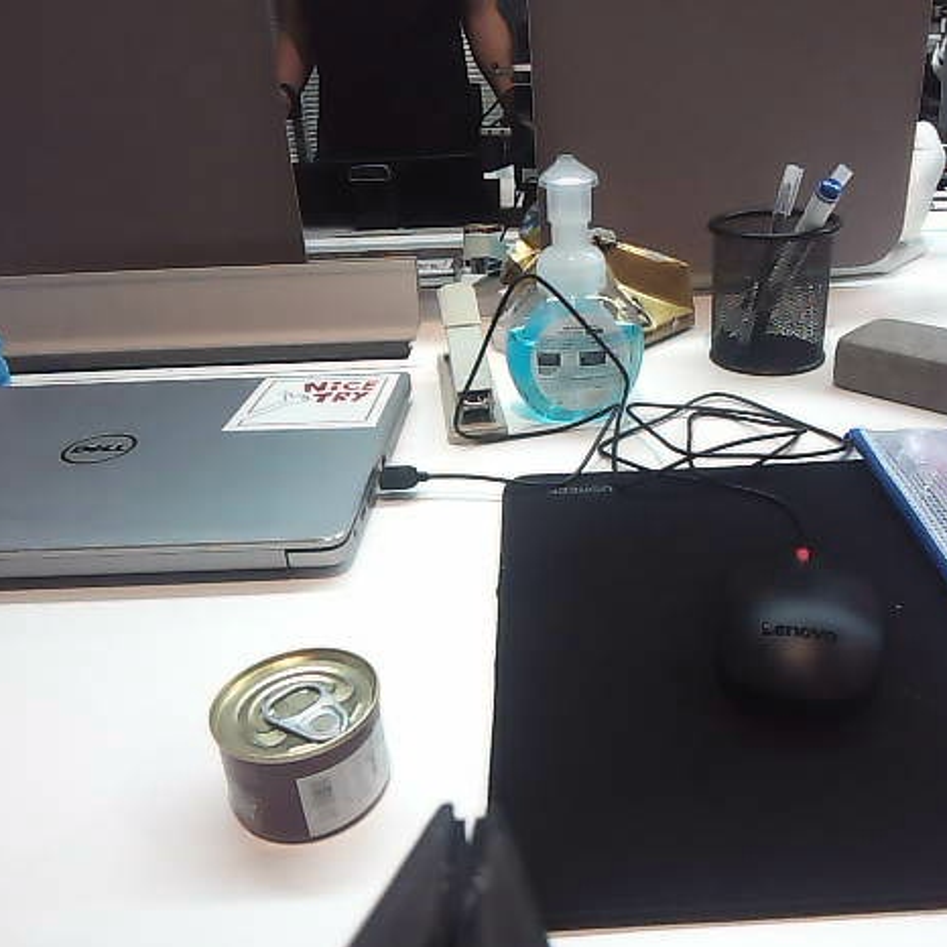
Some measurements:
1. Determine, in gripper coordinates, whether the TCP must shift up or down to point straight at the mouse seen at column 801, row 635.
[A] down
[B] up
[A]
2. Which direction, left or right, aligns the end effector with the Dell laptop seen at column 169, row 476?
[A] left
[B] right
[A]
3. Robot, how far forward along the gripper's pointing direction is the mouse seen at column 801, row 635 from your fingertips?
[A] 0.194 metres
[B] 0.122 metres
[A]
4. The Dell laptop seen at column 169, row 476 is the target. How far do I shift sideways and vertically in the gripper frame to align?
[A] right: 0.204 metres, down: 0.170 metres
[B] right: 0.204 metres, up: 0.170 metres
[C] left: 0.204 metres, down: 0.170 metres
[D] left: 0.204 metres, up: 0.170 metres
[C]
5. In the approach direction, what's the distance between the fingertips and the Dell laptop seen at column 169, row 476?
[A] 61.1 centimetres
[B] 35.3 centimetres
[B]
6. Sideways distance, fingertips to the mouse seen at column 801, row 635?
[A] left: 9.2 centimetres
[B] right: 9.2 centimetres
[B]
